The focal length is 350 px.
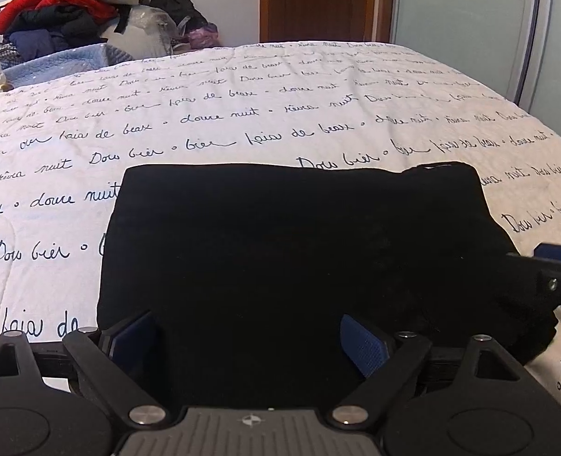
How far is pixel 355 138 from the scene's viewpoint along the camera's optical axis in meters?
0.338

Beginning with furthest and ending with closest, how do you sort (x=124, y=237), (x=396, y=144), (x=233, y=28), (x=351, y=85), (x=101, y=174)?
(x=233, y=28), (x=351, y=85), (x=396, y=144), (x=101, y=174), (x=124, y=237)

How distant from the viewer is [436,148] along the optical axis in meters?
0.332

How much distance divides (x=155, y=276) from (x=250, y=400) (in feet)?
0.270

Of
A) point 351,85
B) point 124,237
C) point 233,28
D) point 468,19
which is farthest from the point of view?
point 233,28

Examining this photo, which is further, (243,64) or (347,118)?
(243,64)

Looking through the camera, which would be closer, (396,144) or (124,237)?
(124,237)

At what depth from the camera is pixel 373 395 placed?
6.8 cm

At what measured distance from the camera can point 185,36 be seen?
1.765 m

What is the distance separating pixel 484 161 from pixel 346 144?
15.5 centimetres

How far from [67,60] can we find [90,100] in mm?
536

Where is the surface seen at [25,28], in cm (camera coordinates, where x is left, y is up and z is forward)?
(123.2, 100.6, 113.3)

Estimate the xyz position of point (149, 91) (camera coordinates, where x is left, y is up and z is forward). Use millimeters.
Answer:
(187, 199, 445)

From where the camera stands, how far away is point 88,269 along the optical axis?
20.1 cm

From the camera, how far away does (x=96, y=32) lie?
4.429 feet

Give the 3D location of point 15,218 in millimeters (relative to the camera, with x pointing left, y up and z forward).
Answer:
(228, 9, 234)

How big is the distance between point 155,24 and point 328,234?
189.7cm

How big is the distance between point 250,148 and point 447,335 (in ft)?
0.785

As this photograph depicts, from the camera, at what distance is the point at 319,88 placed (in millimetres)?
450

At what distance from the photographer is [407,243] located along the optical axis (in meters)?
0.198

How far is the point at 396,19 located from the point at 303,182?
140.2cm

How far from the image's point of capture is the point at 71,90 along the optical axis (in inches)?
19.10

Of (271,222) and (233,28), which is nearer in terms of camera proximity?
(271,222)
